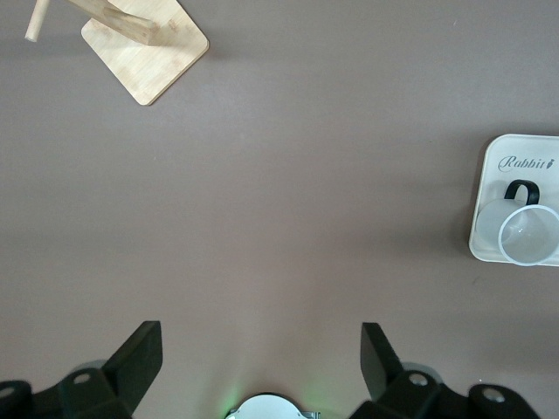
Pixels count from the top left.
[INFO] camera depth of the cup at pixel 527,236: 553 millimetres
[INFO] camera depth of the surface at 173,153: 608 millimetres
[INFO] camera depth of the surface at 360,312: 645 millimetres
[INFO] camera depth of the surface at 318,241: 622 millimetres
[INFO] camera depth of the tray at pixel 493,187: 575 millimetres
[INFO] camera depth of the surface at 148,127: 602 millimetres
